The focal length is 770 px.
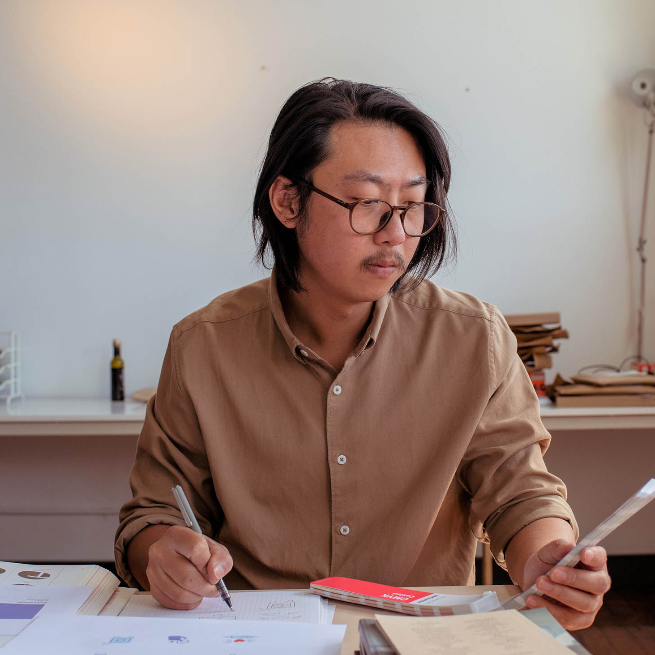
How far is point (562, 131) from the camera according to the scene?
2.94 meters

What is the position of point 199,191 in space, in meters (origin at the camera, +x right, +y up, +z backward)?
(-0.50, 0.53, -2.99)

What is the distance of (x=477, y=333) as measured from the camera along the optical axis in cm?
132

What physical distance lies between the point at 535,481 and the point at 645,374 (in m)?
1.57

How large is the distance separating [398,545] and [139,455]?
1.50 ft

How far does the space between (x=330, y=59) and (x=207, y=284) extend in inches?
39.3

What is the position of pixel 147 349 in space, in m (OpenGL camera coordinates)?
(-0.70, -0.08, -3.03)

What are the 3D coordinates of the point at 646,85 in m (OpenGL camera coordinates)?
(1.21, 0.92, -2.86)

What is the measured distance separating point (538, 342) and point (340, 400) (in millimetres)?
1603

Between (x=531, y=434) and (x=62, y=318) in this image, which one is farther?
(x=62, y=318)

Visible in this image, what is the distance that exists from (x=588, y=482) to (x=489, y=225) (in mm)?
1080

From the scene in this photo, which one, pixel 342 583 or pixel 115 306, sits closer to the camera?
pixel 342 583

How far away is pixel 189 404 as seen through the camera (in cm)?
130

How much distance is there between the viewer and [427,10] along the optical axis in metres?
2.93

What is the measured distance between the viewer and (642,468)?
299cm

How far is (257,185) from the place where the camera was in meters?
1.39

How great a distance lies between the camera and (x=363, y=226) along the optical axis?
124 cm

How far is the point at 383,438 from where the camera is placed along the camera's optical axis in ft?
4.09

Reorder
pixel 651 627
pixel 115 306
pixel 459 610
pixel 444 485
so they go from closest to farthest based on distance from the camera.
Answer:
pixel 459 610 → pixel 444 485 → pixel 651 627 → pixel 115 306

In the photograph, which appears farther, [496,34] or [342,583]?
[496,34]

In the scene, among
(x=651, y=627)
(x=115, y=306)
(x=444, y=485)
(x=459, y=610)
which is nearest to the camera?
(x=459, y=610)

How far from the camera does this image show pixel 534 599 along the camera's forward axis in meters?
0.91

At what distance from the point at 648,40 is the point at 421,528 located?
2463 millimetres
